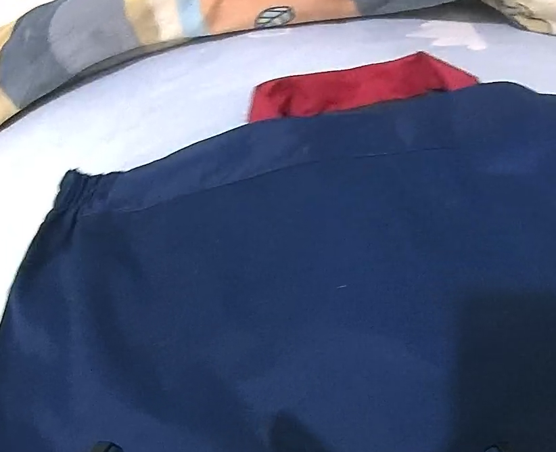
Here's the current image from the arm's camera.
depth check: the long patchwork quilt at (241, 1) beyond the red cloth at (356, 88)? yes
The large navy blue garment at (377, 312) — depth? Approximately 189 millimeters.
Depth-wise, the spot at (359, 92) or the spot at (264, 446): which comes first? the spot at (264, 446)
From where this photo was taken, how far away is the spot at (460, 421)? The spot at (460, 421) sits about 147 millimeters away.
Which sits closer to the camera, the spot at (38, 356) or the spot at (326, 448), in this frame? It's the spot at (326, 448).
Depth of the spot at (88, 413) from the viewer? Estimated at 189 millimeters.
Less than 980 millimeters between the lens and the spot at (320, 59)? yes
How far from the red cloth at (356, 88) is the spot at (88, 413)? Roughly 299 millimeters in a straight line.
